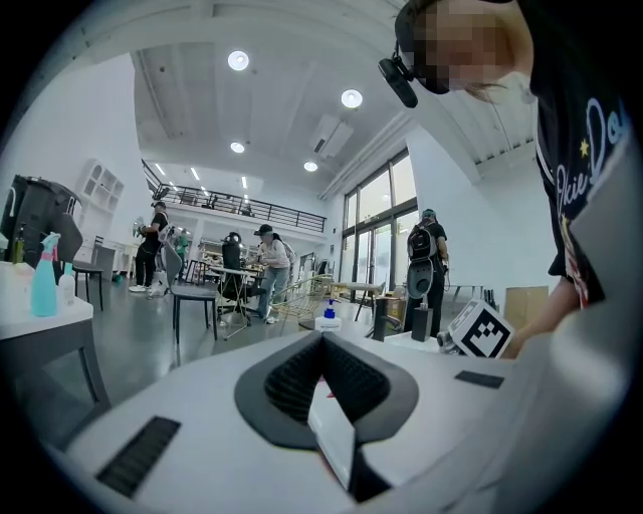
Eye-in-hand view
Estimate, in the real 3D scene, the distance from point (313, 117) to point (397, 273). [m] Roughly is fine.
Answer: 5.24 meters
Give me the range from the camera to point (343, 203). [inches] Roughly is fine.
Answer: 238 inches
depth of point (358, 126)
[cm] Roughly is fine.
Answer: 379 centimeters
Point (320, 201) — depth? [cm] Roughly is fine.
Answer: 679 centimeters
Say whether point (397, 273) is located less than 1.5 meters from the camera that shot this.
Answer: no
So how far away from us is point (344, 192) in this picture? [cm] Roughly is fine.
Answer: 597 centimeters
